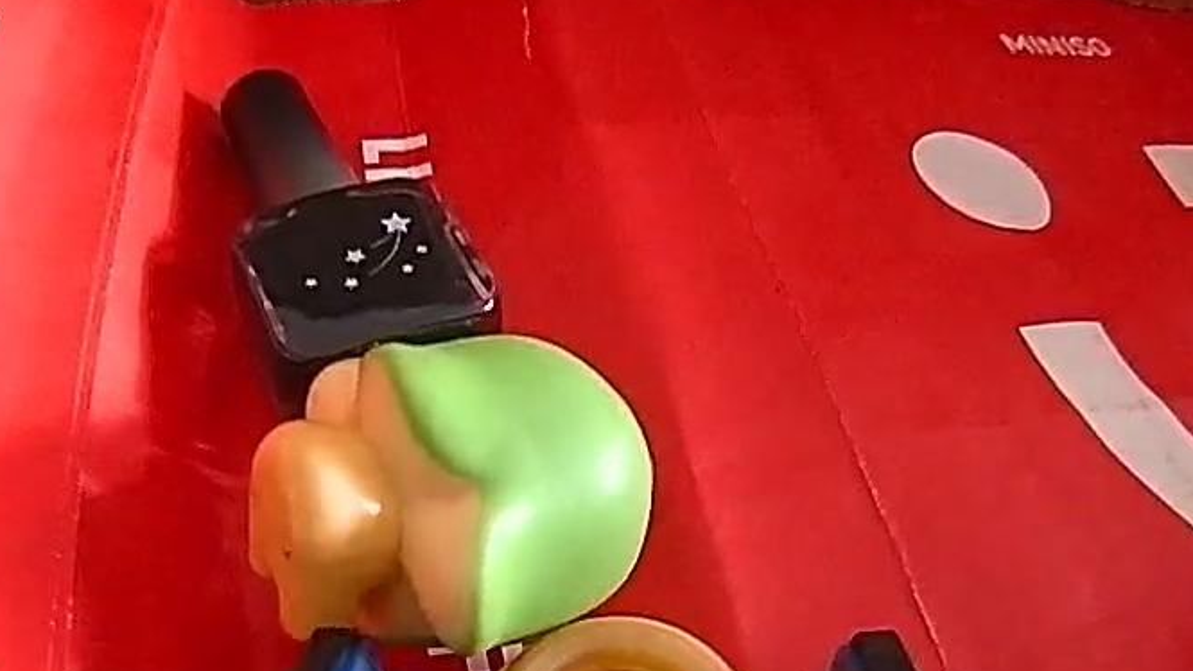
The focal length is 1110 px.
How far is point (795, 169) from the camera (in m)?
0.209
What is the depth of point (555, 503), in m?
0.120
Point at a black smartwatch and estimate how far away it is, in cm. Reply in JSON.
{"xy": [343, 264], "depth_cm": 15.6}
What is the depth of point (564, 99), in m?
0.213
